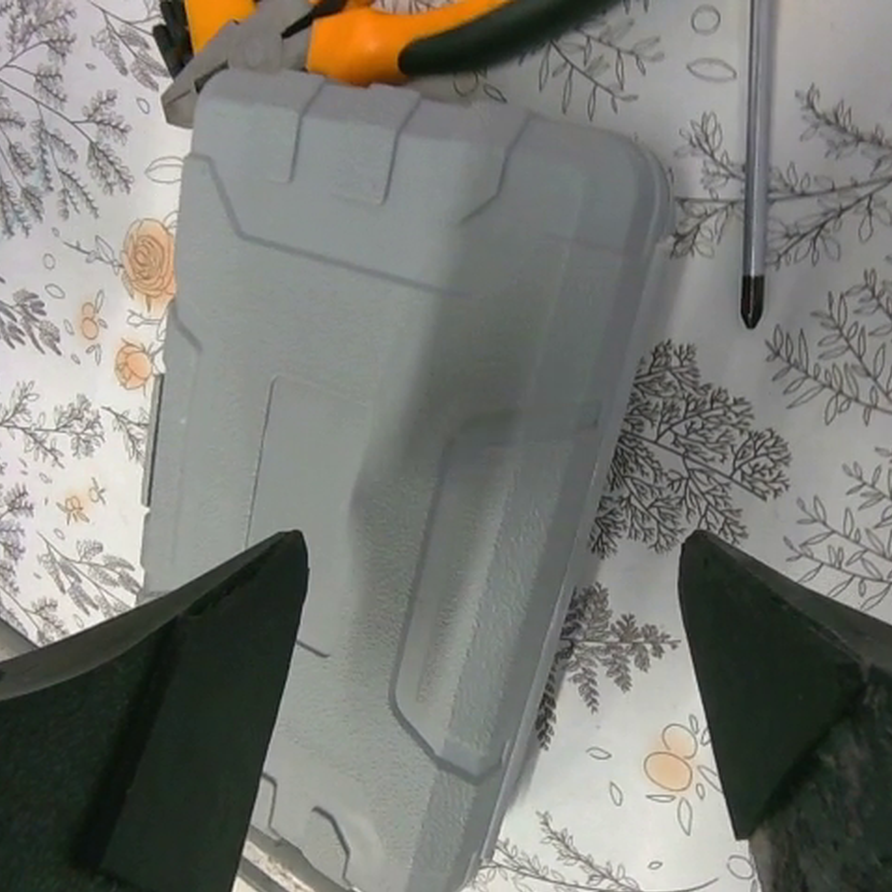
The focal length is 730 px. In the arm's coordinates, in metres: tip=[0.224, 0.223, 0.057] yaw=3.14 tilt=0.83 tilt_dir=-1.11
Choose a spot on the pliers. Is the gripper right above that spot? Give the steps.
Pliers: at (348, 41)
Spot straight below the gripper: (504, 539)
Gap right in the image ≈ -0.055 m
Gap up in the image ≈ 0.118 m
Image right, in the arm's axes = (cos(yaw), sin(yaw)) = (cos(3.14), sin(3.14)) = (-1.000, 0.002)
Image up, in the arm's axes = (-sin(yaw), cos(yaw)) = (-0.002, -1.000)
Move = gap right · image right + gap up · image up = -0.055 · (-1.000, 0.002) + 0.118 · (-0.002, -1.000) = (0.055, -0.118) m
Goal = tip + move = (0.224, 0.223) + (0.055, -0.118) = (0.279, 0.105) m
Distance to move = √(0.055² + (-0.118)²) = 0.130 m
Lined up (within 0.02 m)? 0.130 ≥ 0.02, so no
